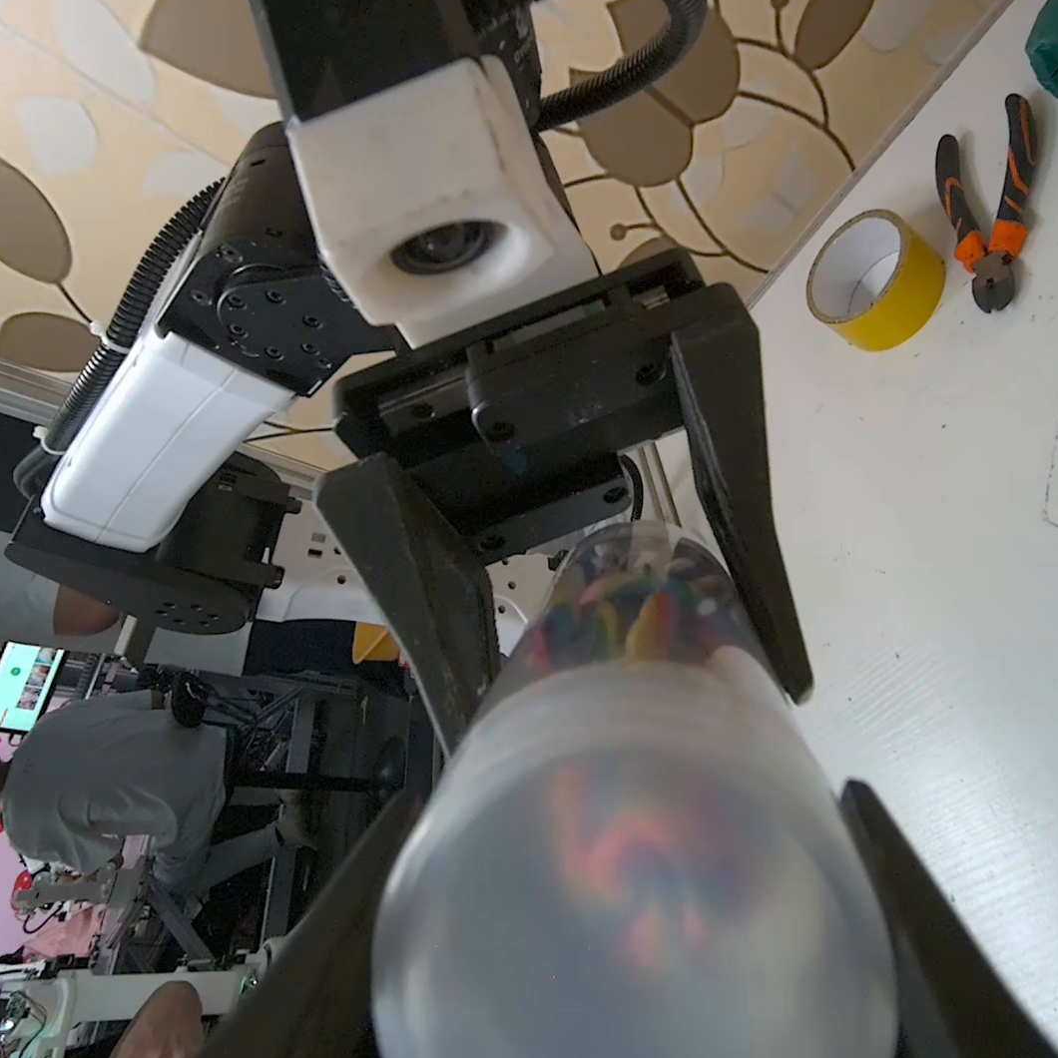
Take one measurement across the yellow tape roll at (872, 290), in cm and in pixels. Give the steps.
Real size: about 9.9 cm
Edge pixels: (828, 240), (921, 327)
Size in pixels = sqrt((921 - 828)^2 + (327 - 240)^2) = 127 px
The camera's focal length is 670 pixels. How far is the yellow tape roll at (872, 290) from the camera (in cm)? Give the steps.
Distance from the camera = focal length * real size / size in pixels = 670 * 9.9 / 127 = 52.2 cm
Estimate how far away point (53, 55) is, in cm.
51.5
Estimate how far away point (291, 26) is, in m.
0.093
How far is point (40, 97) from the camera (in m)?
0.531
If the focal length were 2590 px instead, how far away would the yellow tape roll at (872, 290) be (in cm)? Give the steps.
Distance from the camera = focal length * real size / size in pixels = 2590 * 9.9 / 127 = 201.9 cm
